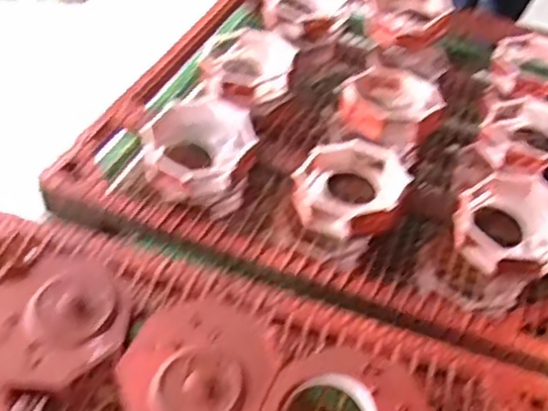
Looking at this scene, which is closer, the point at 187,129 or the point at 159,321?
the point at 159,321

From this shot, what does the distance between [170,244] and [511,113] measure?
0.49m

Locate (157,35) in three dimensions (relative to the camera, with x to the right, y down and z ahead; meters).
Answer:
(-0.379, -0.560, 2.343)

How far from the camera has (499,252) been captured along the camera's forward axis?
699 mm

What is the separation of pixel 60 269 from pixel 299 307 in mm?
198

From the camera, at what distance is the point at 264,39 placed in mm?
985

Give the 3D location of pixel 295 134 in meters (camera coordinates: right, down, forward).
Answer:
(0.028, -0.088, 0.860)

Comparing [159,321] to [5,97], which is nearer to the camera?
[159,321]

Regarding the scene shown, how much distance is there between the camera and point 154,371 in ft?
1.74

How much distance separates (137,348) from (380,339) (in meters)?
0.20

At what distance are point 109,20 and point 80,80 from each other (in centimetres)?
31.5

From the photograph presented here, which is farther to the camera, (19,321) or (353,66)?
(353,66)

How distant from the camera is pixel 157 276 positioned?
0.63 m

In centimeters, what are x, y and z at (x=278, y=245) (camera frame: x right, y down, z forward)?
(0.6, 4.5, 78.3)

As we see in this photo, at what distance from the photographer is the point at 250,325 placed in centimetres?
56.4

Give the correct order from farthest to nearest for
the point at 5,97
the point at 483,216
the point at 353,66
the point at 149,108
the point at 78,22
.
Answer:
the point at 78,22, the point at 5,97, the point at 353,66, the point at 149,108, the point at 483,216

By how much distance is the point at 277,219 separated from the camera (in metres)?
0.80

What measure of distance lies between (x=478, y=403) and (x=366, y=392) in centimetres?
10.4

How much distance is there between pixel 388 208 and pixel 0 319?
37.2 cm

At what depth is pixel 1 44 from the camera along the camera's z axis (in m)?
2.27

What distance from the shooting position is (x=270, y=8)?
40.91 inches

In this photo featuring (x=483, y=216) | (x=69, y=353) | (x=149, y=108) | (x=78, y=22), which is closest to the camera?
(x=69, y=353)

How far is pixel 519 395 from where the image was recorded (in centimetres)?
54.6
